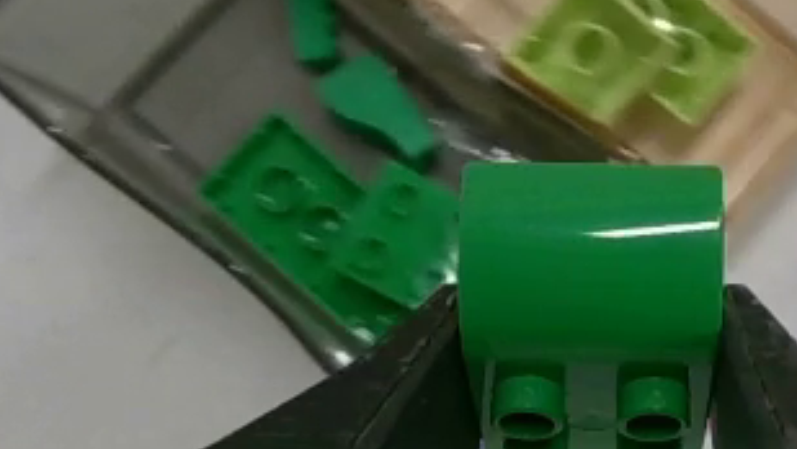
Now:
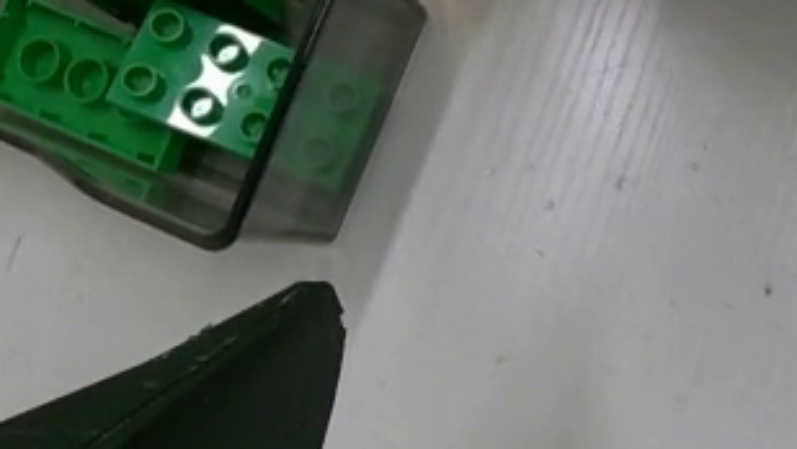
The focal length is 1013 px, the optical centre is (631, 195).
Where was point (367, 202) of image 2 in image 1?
hidden
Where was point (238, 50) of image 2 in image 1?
hidden
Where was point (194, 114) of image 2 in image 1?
hidden
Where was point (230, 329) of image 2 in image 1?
on the gripper
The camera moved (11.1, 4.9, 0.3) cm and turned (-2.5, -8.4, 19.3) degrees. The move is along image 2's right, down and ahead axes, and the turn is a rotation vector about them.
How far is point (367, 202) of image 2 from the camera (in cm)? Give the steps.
Same point in image 1: hidden, so can't triangulate
Depth by eye ≈ 28.0 cm
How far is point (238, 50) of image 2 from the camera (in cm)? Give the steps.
Same point in image 1: hidden, so can't triangulate
Depth by eye ≈ 26.3 cm
